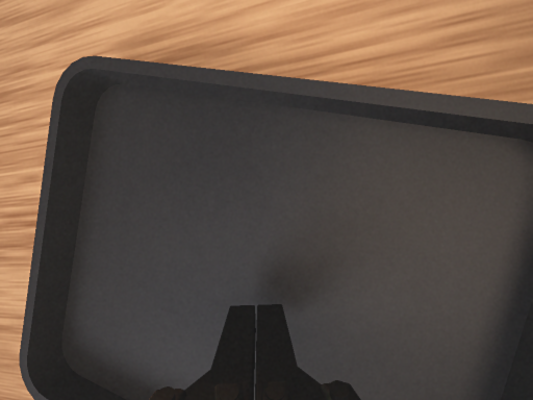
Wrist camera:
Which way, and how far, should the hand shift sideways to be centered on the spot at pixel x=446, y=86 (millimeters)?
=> 68 right
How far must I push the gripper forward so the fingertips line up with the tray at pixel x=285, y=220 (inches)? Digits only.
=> 0.5
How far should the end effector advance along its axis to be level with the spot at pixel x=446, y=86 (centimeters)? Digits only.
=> 0.8
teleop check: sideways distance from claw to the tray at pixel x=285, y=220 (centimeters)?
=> 1.2 right
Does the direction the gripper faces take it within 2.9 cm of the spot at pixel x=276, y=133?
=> no
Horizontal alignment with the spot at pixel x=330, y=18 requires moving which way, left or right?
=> right
